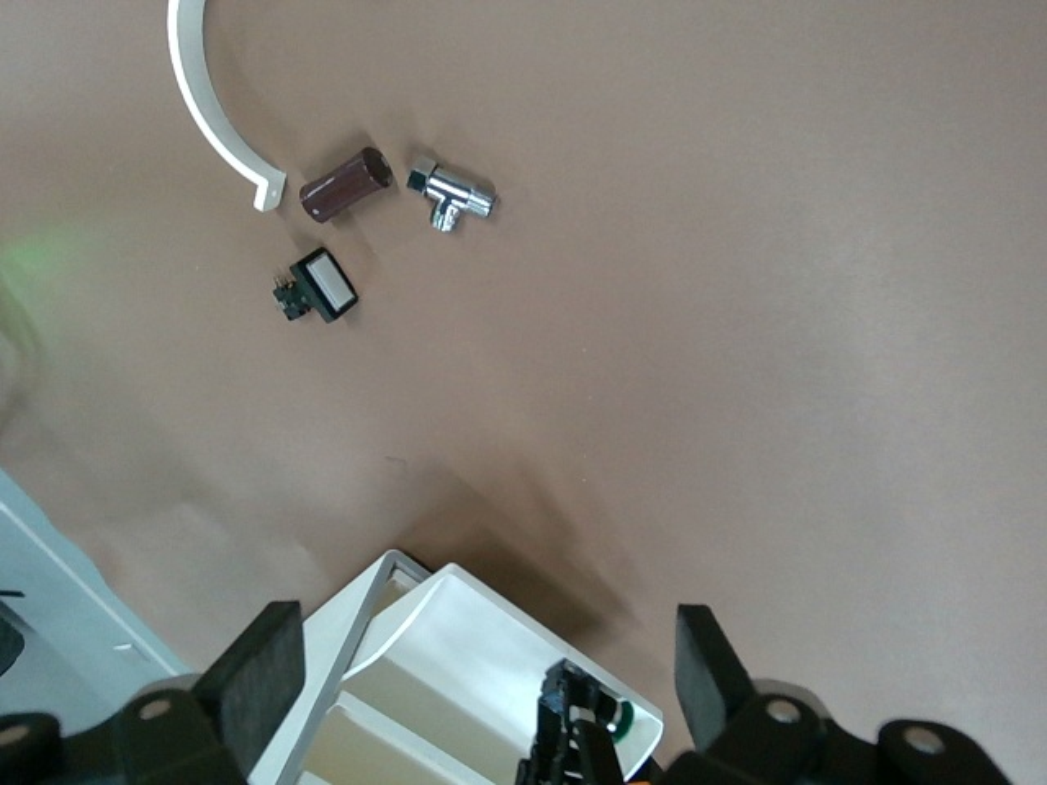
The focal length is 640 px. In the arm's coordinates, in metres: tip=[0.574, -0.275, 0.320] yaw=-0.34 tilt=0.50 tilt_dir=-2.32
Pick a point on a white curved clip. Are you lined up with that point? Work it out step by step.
White curved clip: at (193, 89)
Going straight down, the gripper lands at: (611, 248)
Gap right in the image: about -0.284 m
Gap up in the image: about 0.102 m
Image right, in the arm's axes = (cos(yaw), sin(yaw)) = (cos(-0.34), sin(-0.34)) = (0.943, -0.333)
Image up, in the arm's axes = (-sin(yaw), cos(yaw)) = (0.333, 0.943)
Move = gap right * image right + gap up * image up = -0.284 * (0.943, -0.333) + 0.102 * (0.333, 0.943) = (-0.234, 0.191) m
New position = tip + move = (0.574, -0.275) + (-0.234, 0.191) = (0.340, -0.084) m
Length of the move = sqrt((-0.234)^2 + 0.191^2) = 0.302 m
Lined up (within 0.02 m)? 0.302 >= 0.02, so no
